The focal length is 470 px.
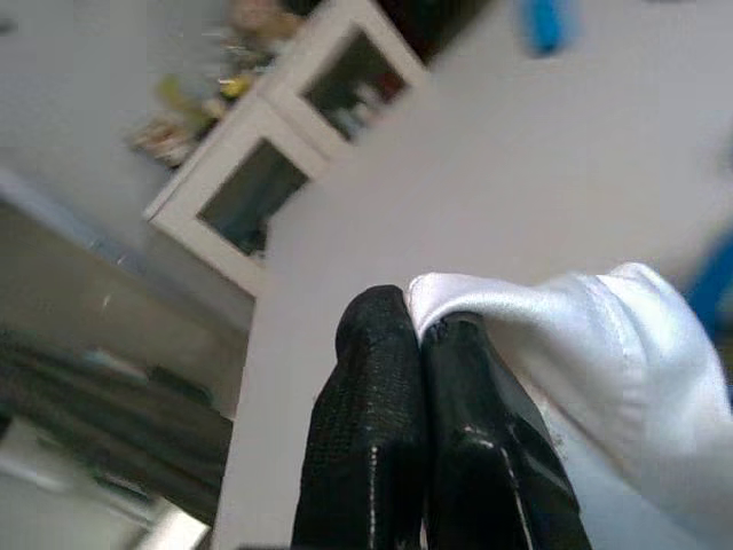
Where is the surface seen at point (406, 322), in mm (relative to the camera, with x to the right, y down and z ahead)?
(6, 8, 79)

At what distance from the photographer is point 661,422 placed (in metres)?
0.09

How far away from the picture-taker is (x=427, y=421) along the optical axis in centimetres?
6.4

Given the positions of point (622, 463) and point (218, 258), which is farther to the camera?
point (218, 258)

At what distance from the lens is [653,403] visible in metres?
0.09

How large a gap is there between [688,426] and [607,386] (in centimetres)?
2.1

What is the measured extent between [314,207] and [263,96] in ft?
1.30

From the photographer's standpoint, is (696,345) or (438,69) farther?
(438,69)

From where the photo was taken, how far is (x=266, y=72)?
3.337 ft

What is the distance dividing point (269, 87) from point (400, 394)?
42.29 inches

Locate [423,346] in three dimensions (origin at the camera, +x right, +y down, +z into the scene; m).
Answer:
(0.009, 0.012, 0.076)

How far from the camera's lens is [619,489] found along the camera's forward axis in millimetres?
95

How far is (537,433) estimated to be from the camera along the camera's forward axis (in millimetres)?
64

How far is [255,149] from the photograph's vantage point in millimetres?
1037

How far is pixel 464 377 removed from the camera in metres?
0.07

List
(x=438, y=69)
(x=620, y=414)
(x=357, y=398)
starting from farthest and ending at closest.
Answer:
(x=438, y=69) → (x=620, y=414) → (x=357, y=398)

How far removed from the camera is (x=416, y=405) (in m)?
0.06

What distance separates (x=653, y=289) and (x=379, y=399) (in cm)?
7.6

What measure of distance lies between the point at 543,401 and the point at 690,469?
33 millimetres

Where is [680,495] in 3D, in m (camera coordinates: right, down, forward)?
(0.064, 0.045, 0.095)

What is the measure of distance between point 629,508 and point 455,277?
6.2 cm

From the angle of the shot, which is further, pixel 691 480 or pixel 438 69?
pixel 438 69

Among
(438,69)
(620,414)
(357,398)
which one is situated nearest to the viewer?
(357,398)
